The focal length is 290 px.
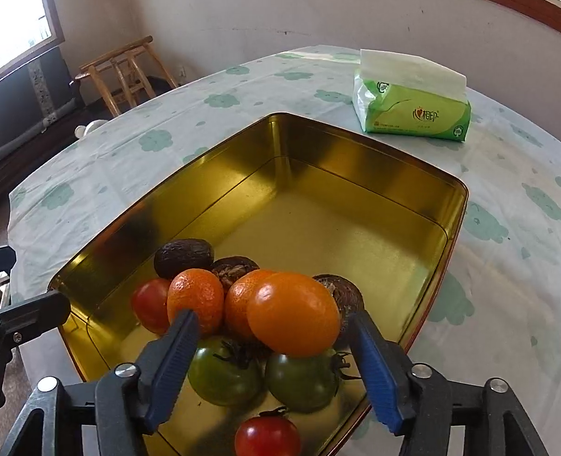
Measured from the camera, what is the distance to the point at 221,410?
0.430 ft

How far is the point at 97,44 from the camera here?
5.922ft

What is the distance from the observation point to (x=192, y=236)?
8.54 inches

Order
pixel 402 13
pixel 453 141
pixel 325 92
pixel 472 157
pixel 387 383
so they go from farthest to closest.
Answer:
pixel 402 13
pixel 325 92
pixel 453 141
pixel 472 157
pixel 387 383

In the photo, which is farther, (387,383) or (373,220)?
(373,220)

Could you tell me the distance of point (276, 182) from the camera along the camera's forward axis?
0.823 feet

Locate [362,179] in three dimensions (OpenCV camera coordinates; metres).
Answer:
(0.069, -0.041, 0.233)

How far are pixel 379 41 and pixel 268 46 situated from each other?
55.2cm

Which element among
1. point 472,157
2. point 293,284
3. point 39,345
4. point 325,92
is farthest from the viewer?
point 325,92

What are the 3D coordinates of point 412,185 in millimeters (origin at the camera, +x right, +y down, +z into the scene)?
(101, -34, 201)

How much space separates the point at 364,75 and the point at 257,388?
12.05 inches

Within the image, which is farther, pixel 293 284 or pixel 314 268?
pixel 314 268

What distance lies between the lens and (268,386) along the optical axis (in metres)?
0.12

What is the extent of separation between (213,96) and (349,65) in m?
0.28

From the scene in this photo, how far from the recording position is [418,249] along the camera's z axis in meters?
0.19

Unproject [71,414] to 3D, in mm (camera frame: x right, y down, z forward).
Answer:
(-61, 54, 52)

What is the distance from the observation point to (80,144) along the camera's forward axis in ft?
1.20

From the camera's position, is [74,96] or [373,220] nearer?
[373,220]

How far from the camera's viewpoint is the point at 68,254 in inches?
8.41

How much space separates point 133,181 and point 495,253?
1.163ft

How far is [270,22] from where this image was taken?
38.03 inches

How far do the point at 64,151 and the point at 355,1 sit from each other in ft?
2.91

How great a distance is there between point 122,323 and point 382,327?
17.2 centimetres
